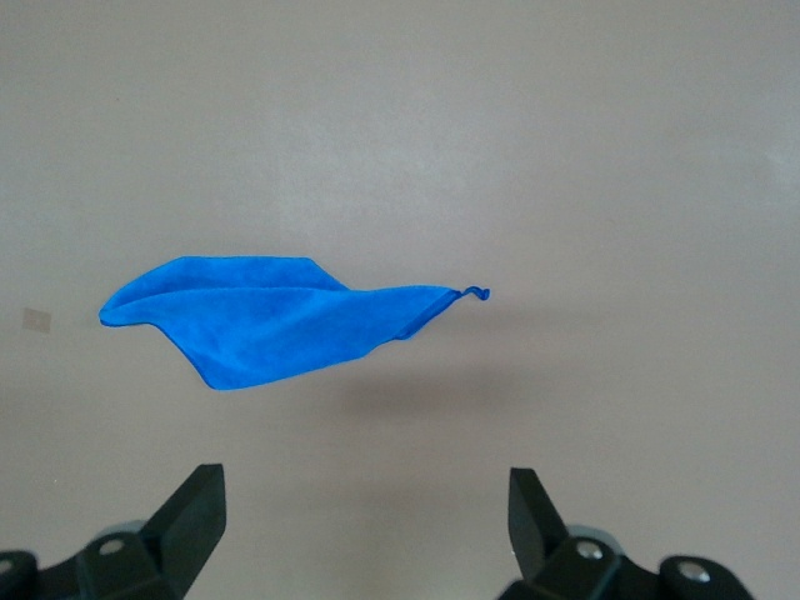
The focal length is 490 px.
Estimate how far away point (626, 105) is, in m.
0.53
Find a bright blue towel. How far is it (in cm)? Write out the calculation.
Pixel: (254, 319)
Endpoints: (292, 258), (295, 374)
Apparent span = √((295 − 292)² + (374 − 258)²) = 116 px
True span ≈ 13.3 cm
Distance from the camera = focal length × true span / apparent span = 490 × 13.3 / 116 = 56.2 cm
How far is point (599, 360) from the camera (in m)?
0.56
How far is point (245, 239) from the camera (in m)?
0.54
